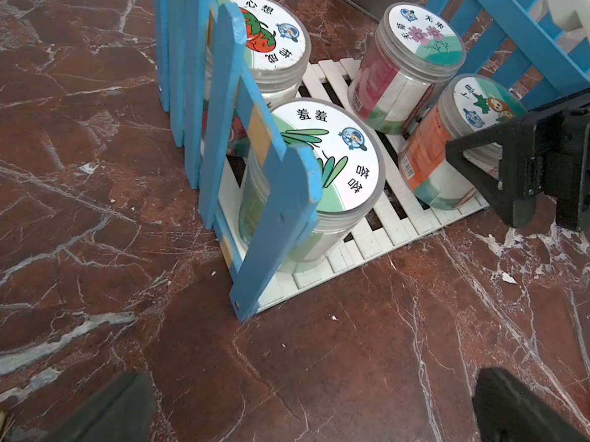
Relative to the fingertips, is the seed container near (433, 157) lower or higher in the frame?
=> higher
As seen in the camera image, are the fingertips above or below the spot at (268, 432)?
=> above
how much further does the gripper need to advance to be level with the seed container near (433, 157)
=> 209 millimeters
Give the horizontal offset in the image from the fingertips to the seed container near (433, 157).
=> 104 millimeters to the right
